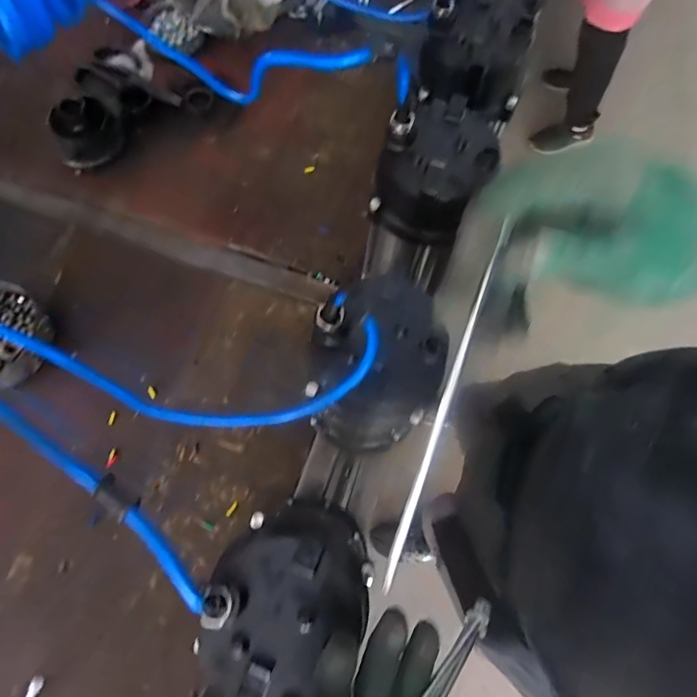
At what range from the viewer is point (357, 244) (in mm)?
686

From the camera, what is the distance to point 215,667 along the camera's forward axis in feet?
0.981

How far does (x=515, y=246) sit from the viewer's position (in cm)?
21.2

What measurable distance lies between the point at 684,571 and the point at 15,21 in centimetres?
57.9

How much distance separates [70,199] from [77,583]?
20.74 inches

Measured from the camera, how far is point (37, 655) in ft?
1.671

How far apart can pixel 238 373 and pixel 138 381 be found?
0.421ft

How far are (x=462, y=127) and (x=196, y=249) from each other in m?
0.403

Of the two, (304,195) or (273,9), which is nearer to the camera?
(304,195)

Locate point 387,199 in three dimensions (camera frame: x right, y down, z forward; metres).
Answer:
(0.037, -0.144, 0.437)

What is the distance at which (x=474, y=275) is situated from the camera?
0.692 ft

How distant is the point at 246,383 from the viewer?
0.607m

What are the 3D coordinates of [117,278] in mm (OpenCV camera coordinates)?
(-301, -91, 589)

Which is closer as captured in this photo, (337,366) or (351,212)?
(337,366)

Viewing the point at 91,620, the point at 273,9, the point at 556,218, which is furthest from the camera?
the point at 273,9

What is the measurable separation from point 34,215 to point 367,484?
62.3 centimetres

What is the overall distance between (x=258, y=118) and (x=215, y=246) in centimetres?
21.6

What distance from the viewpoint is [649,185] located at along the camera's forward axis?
0.674ft

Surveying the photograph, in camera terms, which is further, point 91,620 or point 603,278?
point 91,620

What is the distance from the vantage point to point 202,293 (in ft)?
2.045

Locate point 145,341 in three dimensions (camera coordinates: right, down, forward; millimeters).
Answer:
(-266, -10, 594)

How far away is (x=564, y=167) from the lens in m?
0.204

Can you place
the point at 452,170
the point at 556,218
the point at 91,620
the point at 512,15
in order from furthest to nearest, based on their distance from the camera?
the point at 91,620 → the point at 512,15 → the point at 452,170 → the point at 556,218
